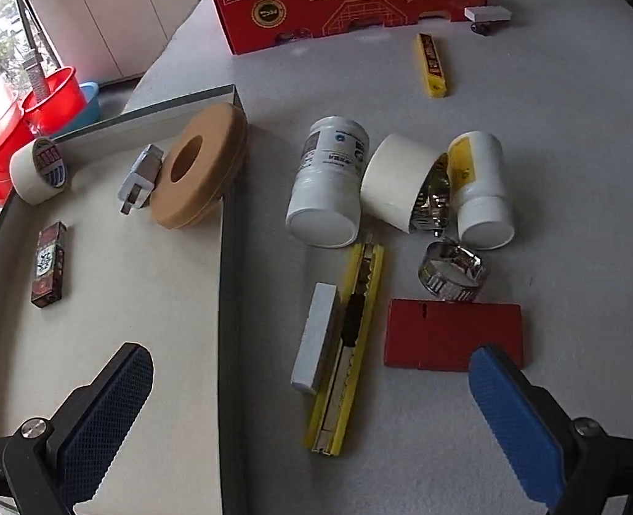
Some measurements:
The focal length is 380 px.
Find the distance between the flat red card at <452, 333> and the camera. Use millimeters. About 167 millimetres from the camera.
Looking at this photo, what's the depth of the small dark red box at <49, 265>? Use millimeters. Somewhere near 214 millimetres.
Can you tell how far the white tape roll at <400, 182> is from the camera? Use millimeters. Approximately 177 millimetres.
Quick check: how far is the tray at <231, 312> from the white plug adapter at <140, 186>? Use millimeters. Best guess: 113 millimetres.
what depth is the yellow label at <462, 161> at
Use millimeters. It's roughly 192 millimetres from the lens.
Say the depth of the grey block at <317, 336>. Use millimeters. About 163 millimetres.
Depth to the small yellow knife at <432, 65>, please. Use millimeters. I'd estimate 280 millimetres.
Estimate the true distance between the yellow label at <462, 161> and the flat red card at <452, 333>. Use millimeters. It's about 93 millimetres.
